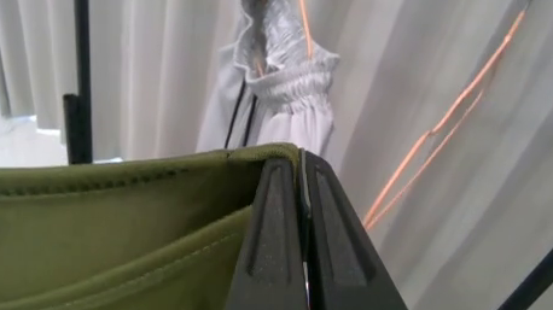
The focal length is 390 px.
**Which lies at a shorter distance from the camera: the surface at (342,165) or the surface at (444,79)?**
surface at (444,79)

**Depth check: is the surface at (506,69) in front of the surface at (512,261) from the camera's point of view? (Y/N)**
Y

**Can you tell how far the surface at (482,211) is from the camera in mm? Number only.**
1038

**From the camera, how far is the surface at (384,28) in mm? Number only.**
971

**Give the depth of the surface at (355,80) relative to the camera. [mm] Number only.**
1051

